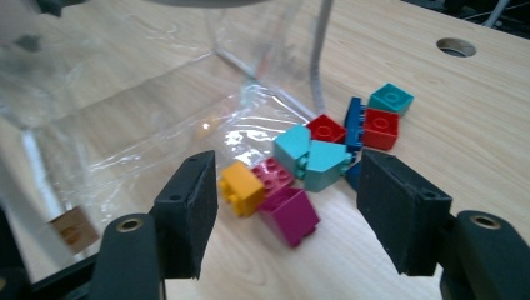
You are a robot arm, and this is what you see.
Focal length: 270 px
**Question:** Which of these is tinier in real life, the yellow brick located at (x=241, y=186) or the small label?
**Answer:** the small label

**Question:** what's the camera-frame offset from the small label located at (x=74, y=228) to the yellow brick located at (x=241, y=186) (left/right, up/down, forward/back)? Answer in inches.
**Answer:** 4.2in to the right, 0.9in up and 1.1in forward

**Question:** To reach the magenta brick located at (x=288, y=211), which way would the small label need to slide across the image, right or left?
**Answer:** right

